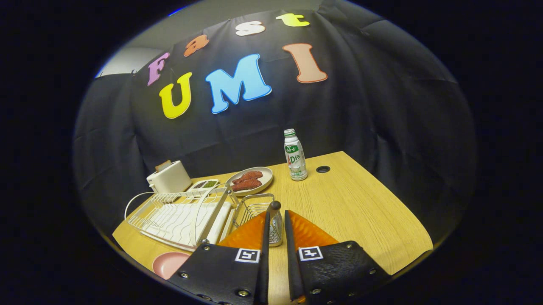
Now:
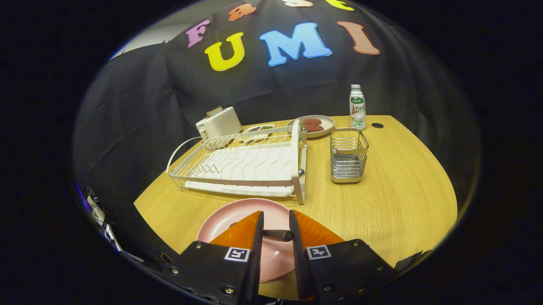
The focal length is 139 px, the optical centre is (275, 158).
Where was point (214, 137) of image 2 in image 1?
[162, 192]
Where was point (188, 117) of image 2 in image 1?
[147, 163]
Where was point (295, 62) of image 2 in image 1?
[236, 107]
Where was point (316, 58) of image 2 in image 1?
[255, 100]
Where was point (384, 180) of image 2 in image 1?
hidden
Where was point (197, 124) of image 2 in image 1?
[148, 179]
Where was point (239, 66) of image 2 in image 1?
[186, 114]
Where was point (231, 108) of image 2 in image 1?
[179, 162]
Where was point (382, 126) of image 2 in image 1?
[329, 169]
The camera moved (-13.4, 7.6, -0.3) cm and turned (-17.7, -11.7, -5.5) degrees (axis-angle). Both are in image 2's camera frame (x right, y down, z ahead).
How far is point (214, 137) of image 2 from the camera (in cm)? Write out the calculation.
Match in image 1: (162, 192)
Lens distortion: too large to triangulate
Depth ≈ 54.2 cm
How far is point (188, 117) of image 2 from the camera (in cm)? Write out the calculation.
Match in image 1: (147, 163)
Lens distortion: too large to triangulate
Depth ≈ 85.6 cm
